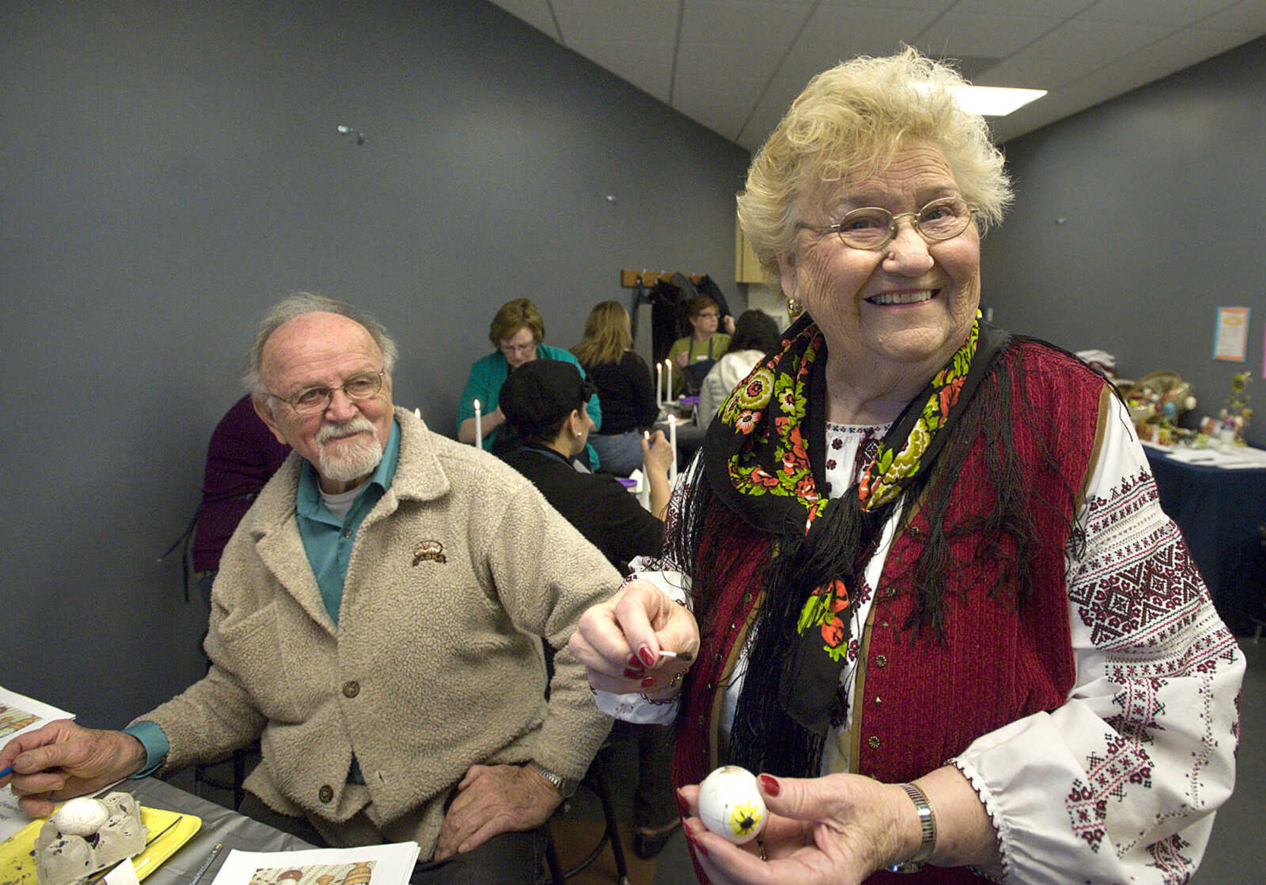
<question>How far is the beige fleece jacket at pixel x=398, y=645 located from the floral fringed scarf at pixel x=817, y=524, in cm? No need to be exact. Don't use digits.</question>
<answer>Fifty-four centimetres</answer>
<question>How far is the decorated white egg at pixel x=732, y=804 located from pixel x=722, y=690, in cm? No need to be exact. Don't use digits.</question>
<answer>Fifteen centimetres</answer>
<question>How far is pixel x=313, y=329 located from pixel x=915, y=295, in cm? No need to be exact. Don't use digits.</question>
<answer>Seventy-three centimetres</answer>
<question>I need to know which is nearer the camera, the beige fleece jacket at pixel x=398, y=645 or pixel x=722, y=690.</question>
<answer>Pixel x=722, y=690</answer>
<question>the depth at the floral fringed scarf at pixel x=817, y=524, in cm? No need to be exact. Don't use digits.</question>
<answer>Sixty-seven centimetres</answer>
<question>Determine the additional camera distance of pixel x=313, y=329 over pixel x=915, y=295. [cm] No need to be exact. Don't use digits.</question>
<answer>Thirty-nine centimetres</answer>
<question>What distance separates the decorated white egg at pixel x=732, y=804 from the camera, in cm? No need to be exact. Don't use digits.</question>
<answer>Fifty-six centimetres</answer>
